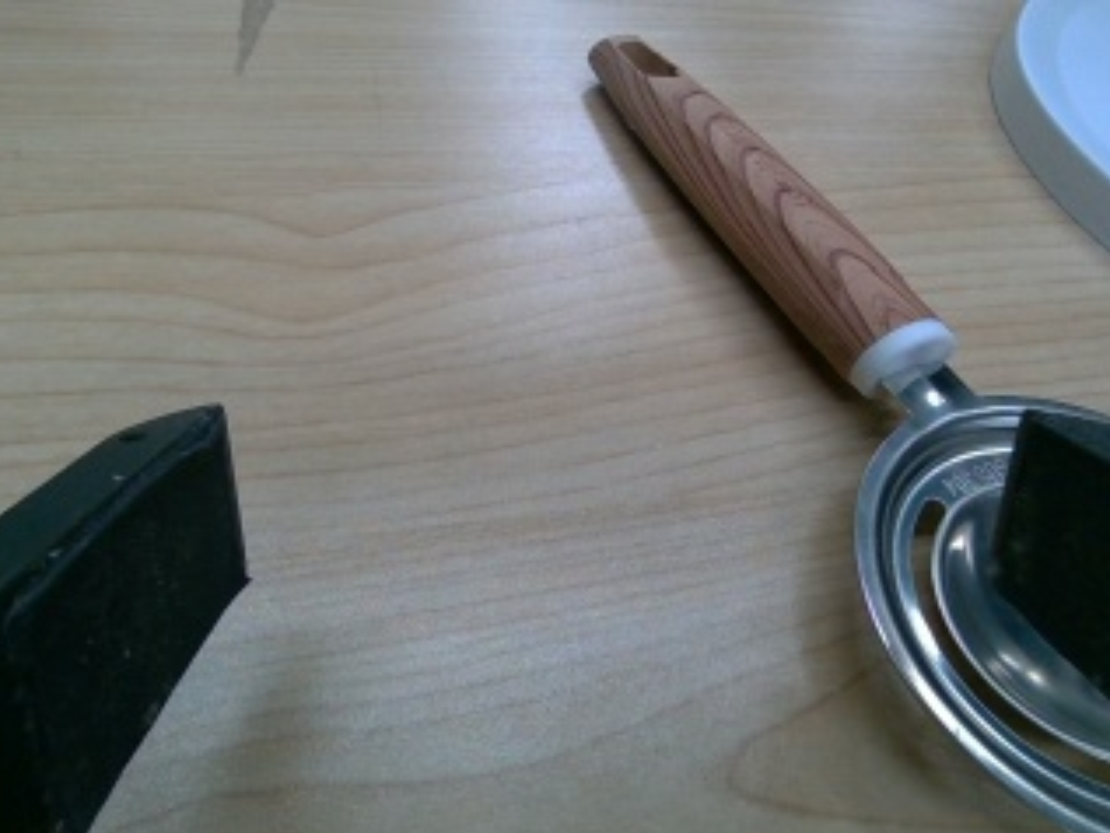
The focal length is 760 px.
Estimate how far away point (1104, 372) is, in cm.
15.6
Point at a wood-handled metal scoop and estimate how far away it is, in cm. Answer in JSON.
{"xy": [1027, 715], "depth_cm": 10.3}
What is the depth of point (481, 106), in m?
0.194
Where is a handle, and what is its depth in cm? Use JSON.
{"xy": [866, 323], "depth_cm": 13.2}
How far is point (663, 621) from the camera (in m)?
0.116
